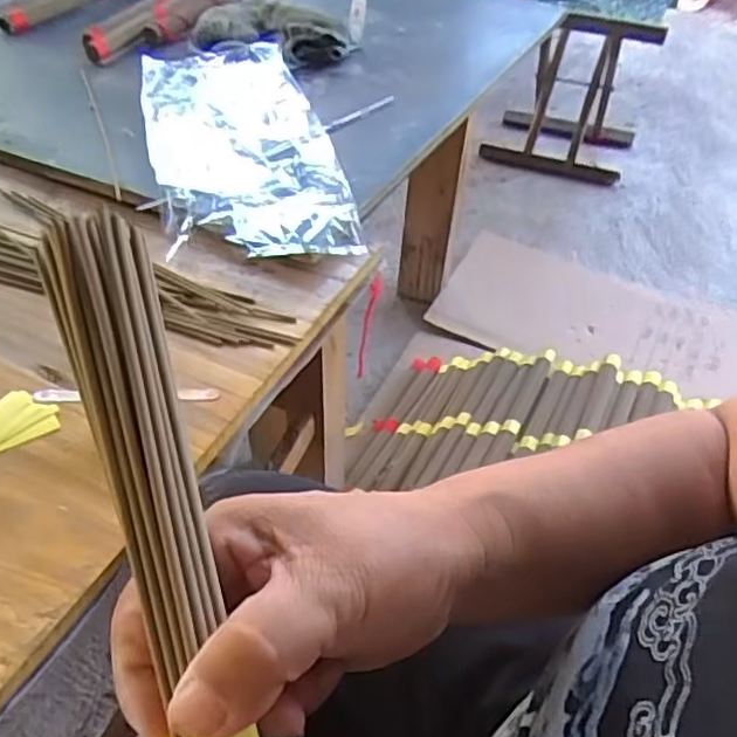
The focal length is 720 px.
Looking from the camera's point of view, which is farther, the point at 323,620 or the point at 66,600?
the point at 66,600

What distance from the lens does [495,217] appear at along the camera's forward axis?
59.09 inches

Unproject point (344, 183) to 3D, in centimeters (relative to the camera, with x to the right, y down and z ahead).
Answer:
(-2.4, -16.3, 67.4)

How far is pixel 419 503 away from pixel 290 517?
0.042 metres

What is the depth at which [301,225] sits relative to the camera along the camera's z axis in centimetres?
63.4

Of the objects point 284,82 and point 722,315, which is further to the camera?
point 722,315

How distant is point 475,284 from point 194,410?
849mm

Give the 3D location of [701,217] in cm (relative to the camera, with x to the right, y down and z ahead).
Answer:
(65.8, -28.9, 152.0)

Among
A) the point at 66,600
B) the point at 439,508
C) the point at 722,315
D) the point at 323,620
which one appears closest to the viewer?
the point at 323,620

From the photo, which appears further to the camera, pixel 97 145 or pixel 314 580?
pixel 97 145

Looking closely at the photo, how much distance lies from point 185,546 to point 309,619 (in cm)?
4.1

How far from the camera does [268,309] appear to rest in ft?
1.919

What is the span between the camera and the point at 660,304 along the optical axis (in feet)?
4.268

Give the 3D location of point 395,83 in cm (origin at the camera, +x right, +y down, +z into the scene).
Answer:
(2.7, -31.1, 85.0)

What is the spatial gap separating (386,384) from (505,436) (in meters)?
0.273

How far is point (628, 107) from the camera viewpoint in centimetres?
183.7

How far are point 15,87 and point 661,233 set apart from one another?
115.5 cm

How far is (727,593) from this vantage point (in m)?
0.197

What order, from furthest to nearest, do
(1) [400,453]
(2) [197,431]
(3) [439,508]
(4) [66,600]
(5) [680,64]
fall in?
1. (5) [680,64]
2. (1) [400,453]
3. (2) [197,431]
4. (4) [66,600]
5. (3) [439,508]

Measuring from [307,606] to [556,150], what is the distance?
5.299 feet

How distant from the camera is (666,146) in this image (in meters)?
1.734

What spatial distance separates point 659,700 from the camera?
0.186 meters

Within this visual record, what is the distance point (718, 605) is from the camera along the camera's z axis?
19.6 cm
